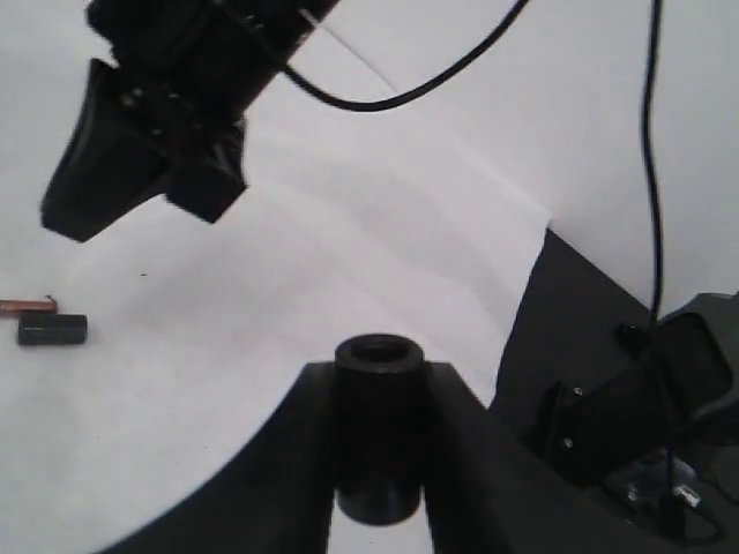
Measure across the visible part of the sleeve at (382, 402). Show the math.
True span ≈ 3.6 cm
Edges: (382, 334), (384, 525)
Span in the image = √((384 - 382)² + (525 - 334)²) = 191 px
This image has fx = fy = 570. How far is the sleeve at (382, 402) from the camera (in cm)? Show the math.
Distance from the camera = focal length × true span / span in the image = 570 × 3.6 / 191 = 10.7 cm
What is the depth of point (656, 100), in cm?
64.6
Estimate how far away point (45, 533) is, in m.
0.276
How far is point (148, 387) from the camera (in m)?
0.350
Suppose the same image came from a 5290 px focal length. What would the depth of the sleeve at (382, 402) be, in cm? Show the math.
Distance from the camera = focal length × true span / span in the image = 5290 × 3.6 / 191 = 99.7 cm
